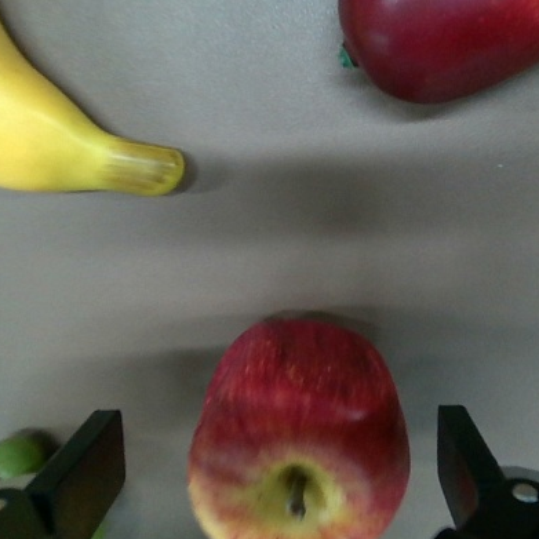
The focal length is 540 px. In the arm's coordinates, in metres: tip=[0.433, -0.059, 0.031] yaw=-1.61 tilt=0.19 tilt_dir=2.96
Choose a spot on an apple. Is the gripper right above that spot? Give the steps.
Apple: at (301, 447)
Where the gripper would land: (283, 420)
Error right in the image ≈ 0.006 m
Error up in the image ≈ 0.003 m
Image right, in the arm's axes = (cos(yaw), sin(yaw)) = (cos(-1.61), sin(-1.61)) = (-0.039, -0.999)
Image up, in the arm's axes = (-sin(yaw), cos(yaw)) = (0.999, -0.039)
Move = error right * image right + error up * image up = 0.006 * (-0.039, -0.999) + 0.003 * (0.999, -0.039) = (0.003, -0.006) m
New position = tip + move = (0.433, -0.059) + (0.003, -0.006) = (0.436, -0.065) m
Length of the move = sqrt(0.003^2 + (-0.006)^2) = 0.007 m
Lined up (within 0.02 m)? 0.007 < 0.02, so yes
